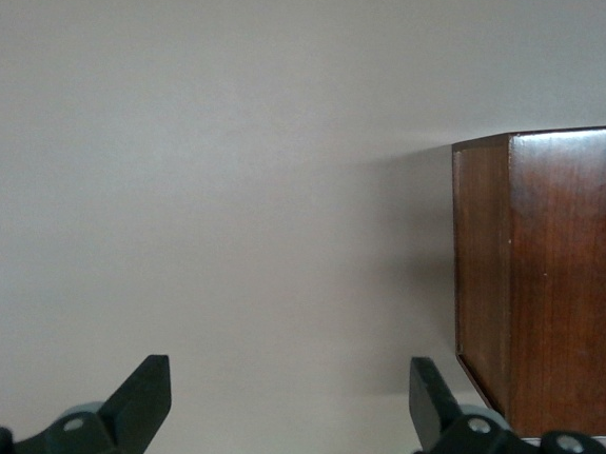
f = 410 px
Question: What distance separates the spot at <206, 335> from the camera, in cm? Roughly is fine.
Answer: 69 cm

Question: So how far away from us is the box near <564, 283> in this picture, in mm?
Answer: 424 mm

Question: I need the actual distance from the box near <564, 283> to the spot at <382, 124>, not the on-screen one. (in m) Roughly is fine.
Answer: 0.33 m

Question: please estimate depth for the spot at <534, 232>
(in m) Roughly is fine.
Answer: 0.42 m

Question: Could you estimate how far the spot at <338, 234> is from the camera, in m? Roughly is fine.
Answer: 0.65 m

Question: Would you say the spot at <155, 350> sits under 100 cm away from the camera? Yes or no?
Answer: yes

